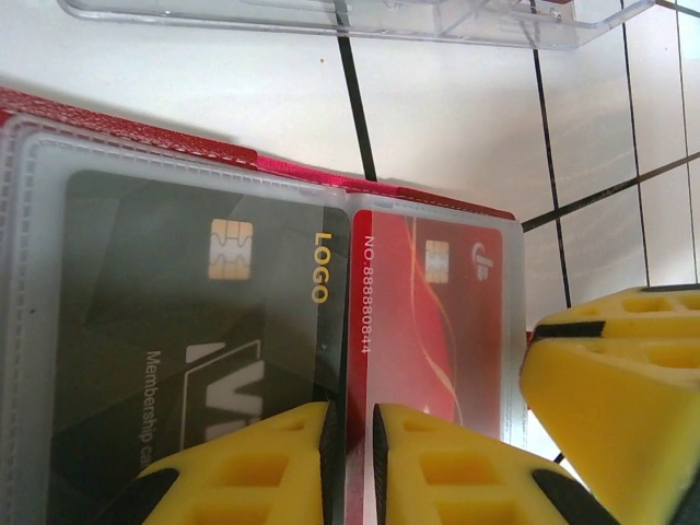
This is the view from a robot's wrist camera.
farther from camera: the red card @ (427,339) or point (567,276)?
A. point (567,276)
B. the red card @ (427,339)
A. point (567,276)
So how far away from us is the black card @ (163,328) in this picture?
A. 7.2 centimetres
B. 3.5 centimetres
A. 7.2 centimetres
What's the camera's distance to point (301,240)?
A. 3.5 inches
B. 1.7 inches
A. 3.5 inches
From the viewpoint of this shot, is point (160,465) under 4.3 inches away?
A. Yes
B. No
A. Yes
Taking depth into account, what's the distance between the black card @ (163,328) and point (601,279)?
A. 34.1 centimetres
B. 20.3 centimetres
B. 20.3 centimetres
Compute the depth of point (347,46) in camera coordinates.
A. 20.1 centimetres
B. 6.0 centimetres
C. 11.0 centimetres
C. 11.0 centimetres
